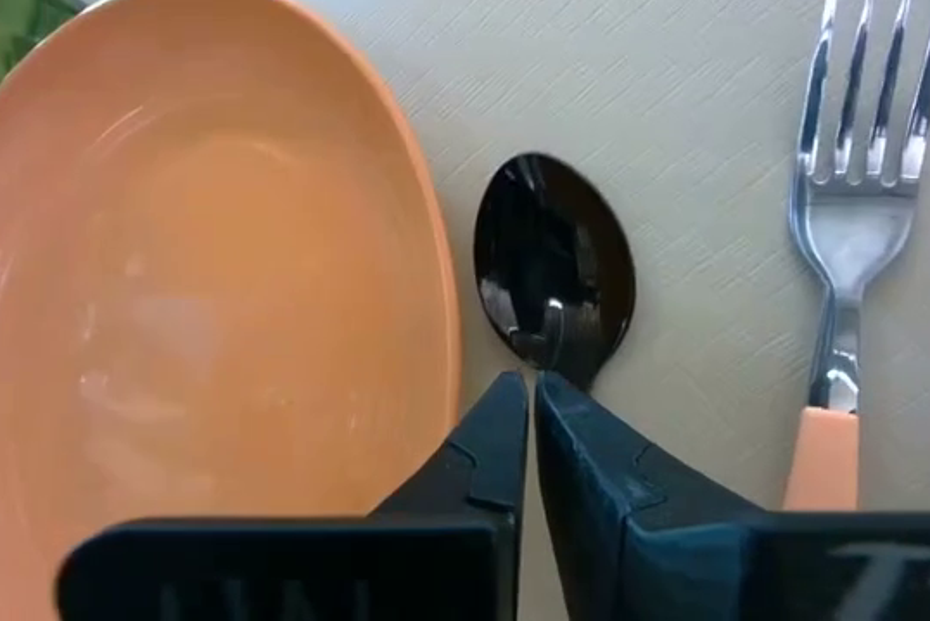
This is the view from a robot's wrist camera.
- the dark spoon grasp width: 4.6cm.
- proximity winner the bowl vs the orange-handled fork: The orange-handled fork.
